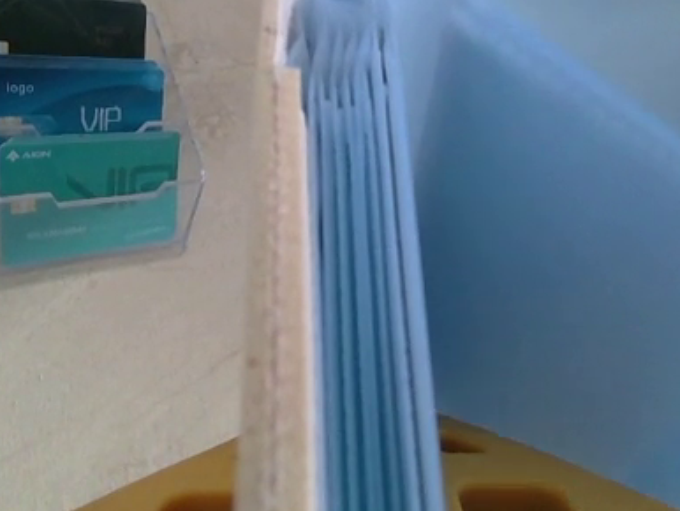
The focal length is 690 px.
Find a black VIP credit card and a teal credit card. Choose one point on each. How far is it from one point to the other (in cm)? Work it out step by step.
Black VIP credit card: at (14, 20), depth ≈ 31.6 cm
Teal credit card: at (73, 184), depth ≈ 31.7 cm
Gap in the image plane ≈ 8.0 cm
Depth gap = 31.7 - 31.6 = 0.1 cm
Distance = sqrt(gap in the image plane^2 + depth gap^2) = sqrt(8.0^2 + 0.1^2) = 8.0 cm
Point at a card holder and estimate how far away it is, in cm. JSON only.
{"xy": [117, 198], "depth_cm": 32.4}
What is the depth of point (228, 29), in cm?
50.9
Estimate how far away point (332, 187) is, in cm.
6.5
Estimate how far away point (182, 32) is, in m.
0.477
